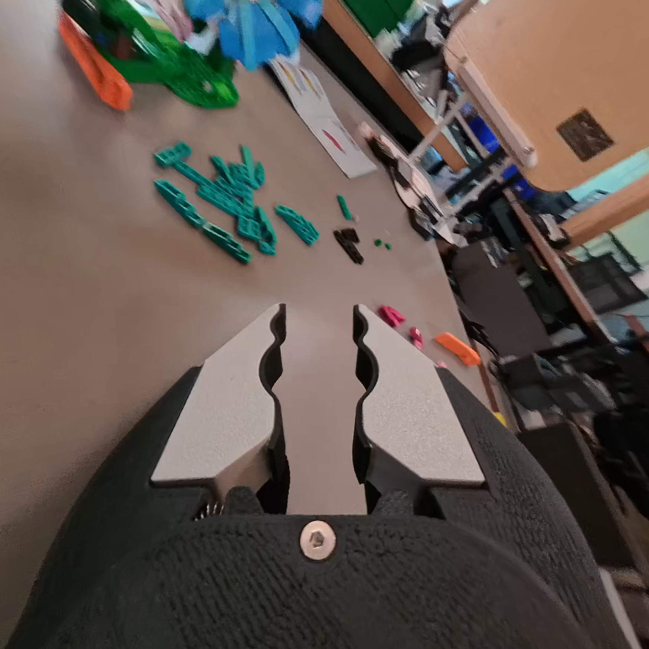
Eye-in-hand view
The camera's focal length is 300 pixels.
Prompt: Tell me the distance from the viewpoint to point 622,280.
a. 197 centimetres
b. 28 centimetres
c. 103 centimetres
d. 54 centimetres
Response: a

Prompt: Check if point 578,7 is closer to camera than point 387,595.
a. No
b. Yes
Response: a

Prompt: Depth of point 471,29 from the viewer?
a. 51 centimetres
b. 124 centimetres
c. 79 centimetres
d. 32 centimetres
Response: a

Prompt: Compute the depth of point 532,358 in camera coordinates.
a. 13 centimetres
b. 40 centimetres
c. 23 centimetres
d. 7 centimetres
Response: b

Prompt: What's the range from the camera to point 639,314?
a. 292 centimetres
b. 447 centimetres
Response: a

